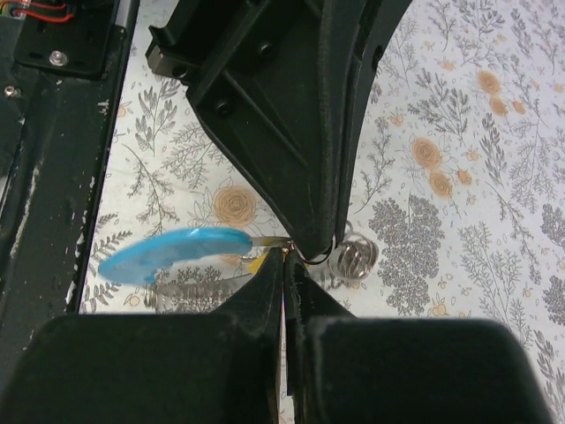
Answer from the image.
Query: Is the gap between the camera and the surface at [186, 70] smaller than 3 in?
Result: nope
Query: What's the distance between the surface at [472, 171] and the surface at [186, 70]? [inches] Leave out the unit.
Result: 15.0
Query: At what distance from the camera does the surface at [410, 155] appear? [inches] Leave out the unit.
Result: 15.5
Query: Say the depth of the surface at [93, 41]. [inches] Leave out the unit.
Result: 12.7
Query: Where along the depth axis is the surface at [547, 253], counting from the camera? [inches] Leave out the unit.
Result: 15.8
